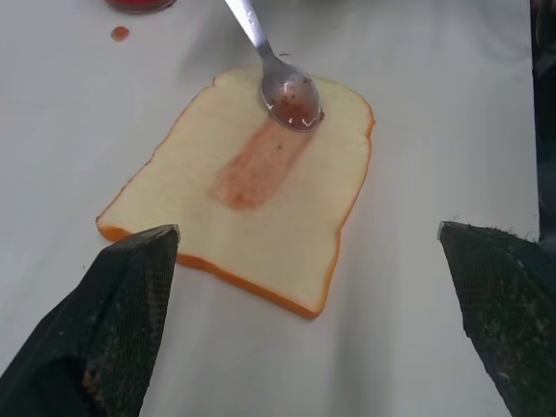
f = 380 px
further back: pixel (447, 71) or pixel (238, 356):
pixel (447, 71)
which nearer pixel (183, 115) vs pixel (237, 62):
pixel (183, 115)
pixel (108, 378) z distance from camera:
6.2 cm
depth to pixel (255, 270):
16.5 cm
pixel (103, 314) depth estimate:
6.2 cm
